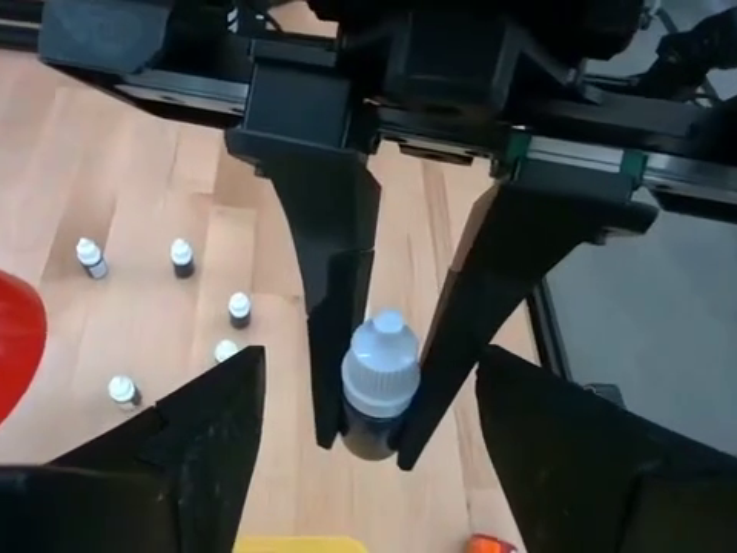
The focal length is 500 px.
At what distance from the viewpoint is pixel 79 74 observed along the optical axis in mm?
110

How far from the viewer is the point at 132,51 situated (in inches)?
4.06

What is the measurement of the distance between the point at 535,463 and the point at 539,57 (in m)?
0.075

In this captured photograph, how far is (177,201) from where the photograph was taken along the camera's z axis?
1.635ft

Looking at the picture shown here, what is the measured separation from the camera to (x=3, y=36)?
54.9 cm

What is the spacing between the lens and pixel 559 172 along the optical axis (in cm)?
10.2

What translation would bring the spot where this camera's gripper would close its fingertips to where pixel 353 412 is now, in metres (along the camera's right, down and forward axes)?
(-0.005, 0.012, 0.008)

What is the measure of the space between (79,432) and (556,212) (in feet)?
1.313

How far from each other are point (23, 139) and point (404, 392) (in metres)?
0.562

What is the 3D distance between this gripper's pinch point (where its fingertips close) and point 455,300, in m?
0.024

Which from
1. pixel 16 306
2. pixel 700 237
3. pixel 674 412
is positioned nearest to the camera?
pixel 16 306

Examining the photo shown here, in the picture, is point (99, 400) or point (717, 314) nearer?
point (99, 400)

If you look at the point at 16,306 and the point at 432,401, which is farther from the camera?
the point at 16,306

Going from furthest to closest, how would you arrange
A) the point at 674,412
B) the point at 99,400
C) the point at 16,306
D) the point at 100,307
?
1. the point at 674,412
2. the point at 100,307
3. the point at 99,400
4. the point at 16,306

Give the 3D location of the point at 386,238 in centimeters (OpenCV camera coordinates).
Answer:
(1.8, -4.0, 53.1)

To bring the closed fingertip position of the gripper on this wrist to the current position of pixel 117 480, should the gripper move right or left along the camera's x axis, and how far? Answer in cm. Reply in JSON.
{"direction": "left", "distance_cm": 2.5}

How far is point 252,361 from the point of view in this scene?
0.305 feet

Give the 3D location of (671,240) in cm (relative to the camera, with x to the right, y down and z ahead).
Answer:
(105.9, -12.6, 181.8)

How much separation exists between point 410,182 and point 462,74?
49.0 cm

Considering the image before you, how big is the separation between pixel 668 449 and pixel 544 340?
18.10 inches

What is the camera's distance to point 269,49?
107 millimetres

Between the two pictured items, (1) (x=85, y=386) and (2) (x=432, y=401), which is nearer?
(2) (x=432, y=401)

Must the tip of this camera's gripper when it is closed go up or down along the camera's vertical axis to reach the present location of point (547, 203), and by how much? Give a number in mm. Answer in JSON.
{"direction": "up", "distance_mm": 35}

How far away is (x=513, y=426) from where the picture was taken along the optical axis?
89mm

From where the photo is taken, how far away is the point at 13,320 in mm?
237

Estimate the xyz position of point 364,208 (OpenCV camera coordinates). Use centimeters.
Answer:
(-0.1, -1.7, 12.1)

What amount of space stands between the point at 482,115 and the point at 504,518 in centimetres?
39.5
